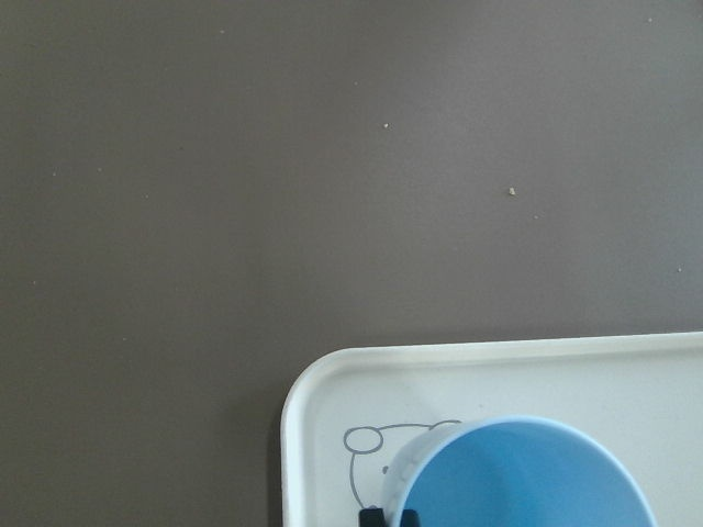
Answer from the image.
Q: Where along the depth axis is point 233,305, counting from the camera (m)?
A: roughly 0.238 m
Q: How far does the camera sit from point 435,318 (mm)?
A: roughly 249 mm
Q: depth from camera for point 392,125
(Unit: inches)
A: roughly 10.8 in
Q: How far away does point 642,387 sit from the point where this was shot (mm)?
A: roughly 252 mm
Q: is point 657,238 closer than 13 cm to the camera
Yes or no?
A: no
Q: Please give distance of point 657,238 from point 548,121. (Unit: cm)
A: roughly 8.7 cm
